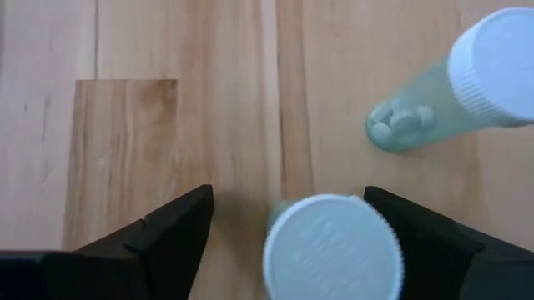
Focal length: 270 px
Q: If a scanner moves across this frame left to right, which of the white cap at column 332, row 257 or the pale whitish medicine bottle at column 470, row 95 gets scanned earlier?
A. the white cap
B. the pale whitish medicine bottle
A: A
Q: Which side of the image is free of the pale whitish medicine bottle at column 470, row 95, left or right?
A. right
B. left
A: B
